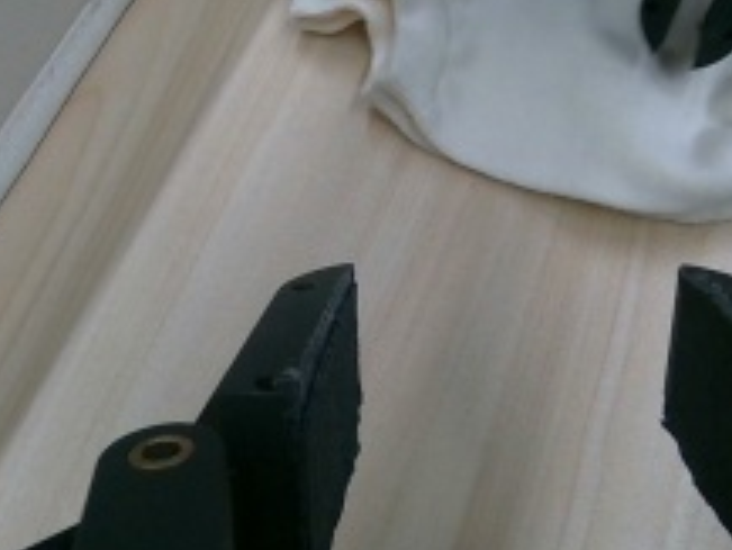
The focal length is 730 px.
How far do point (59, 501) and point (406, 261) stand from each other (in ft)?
0.32

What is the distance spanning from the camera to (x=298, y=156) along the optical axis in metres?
0.20

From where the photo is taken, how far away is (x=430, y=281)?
185 mm

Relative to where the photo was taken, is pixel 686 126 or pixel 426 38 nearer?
pixel 686 126

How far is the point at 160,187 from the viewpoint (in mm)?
199

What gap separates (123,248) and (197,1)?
79 millimetres

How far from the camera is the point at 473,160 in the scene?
19.6 cm

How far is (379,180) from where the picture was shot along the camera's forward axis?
7.73 inches

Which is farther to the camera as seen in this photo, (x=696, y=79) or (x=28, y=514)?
(x=696, y=79)

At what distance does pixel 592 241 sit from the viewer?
187 millimetres

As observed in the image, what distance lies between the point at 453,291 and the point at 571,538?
2.54 inches

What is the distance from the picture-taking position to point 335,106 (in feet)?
0.67

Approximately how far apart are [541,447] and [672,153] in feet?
0.28

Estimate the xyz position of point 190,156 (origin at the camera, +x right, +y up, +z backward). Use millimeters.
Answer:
(-46, 31, -202)

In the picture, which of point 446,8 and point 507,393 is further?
point 446,8

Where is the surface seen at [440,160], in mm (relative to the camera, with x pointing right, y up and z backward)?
(21, 31, -198)

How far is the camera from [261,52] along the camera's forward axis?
0.21m

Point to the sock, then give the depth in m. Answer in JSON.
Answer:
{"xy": [581, 72], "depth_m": 0.204}
